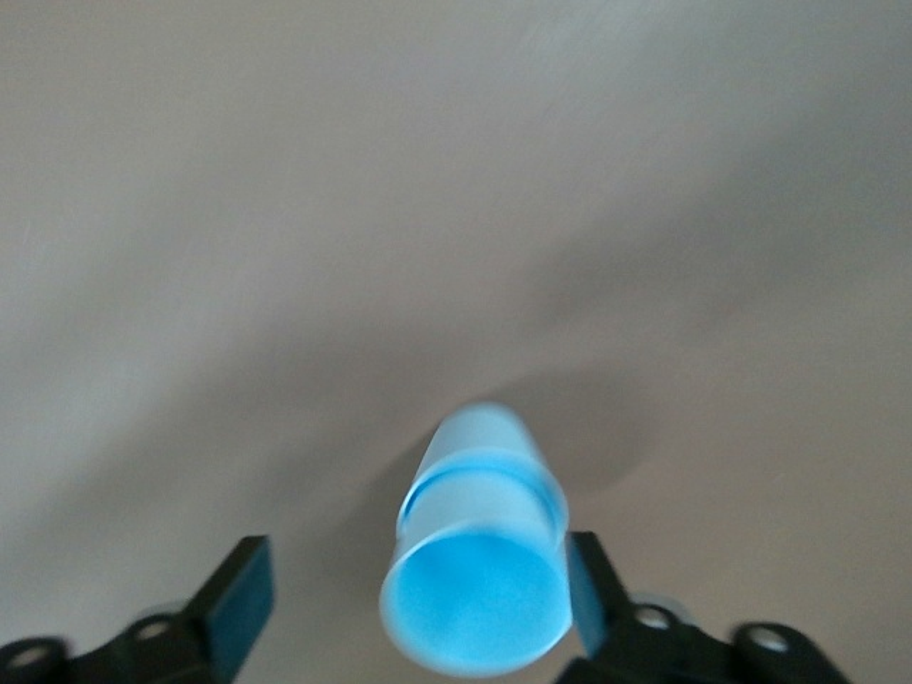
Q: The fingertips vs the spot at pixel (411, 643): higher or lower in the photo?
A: The fingertips are higher in the photo.
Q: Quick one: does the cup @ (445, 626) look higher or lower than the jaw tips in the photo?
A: The cup @ (445, 626) is lower in the photo.
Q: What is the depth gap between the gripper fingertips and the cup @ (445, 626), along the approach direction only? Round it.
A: Counting only the direction the gripper points, the cup @ (445, 626) is ahead of the jaw tips by 3cm.
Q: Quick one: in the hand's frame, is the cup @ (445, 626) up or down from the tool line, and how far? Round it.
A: The TCP, moving up or down in the gripper frame to center on the cup @ (445, 626), needs to go 5cm down.
